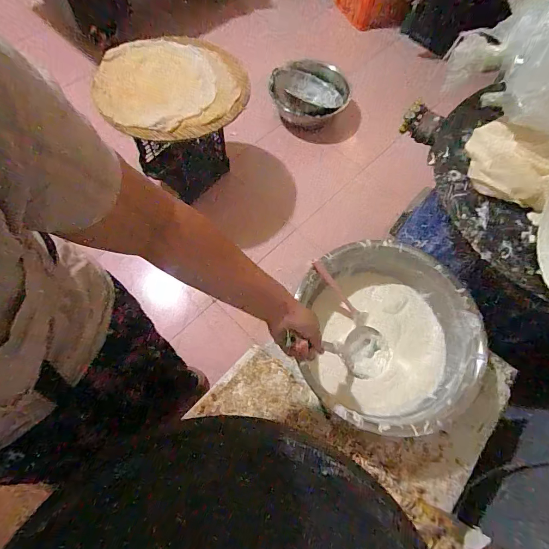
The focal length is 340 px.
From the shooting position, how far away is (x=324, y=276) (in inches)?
29.93

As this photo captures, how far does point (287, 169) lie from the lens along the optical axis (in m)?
1.836

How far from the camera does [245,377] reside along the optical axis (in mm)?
747

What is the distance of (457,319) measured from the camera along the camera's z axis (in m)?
0.745

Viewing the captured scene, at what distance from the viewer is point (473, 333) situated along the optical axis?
71.1 centimetres

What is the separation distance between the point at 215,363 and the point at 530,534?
0.997 m

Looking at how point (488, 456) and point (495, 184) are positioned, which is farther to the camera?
point (488, 456)

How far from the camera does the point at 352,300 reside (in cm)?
79.2

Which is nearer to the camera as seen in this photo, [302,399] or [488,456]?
[302,399]

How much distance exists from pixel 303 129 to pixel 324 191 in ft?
1.128

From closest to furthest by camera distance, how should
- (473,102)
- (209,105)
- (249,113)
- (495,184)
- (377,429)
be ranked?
(377,429) < (495,184) < (473,102) < (209,105) < (249,113)

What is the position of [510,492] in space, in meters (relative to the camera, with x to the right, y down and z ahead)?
(0.529, 0.489, 0.763)

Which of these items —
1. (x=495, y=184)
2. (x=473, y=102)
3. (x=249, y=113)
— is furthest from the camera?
(x=249, y=113)

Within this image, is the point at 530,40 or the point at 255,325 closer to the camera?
the point at 530,40

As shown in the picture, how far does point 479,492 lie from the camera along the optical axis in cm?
80.5

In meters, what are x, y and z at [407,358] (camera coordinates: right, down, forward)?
(0.296, 0.187, 0.758)

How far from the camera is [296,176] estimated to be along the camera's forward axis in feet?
6.043

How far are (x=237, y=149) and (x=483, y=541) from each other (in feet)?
5.926

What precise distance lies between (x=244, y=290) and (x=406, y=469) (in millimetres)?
533

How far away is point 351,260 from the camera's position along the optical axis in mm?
795

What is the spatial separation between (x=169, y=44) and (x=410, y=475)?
1.584 metres

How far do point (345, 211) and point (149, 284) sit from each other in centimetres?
104.6

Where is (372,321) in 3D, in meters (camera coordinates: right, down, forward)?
(0.228, 0.108, 0.790)
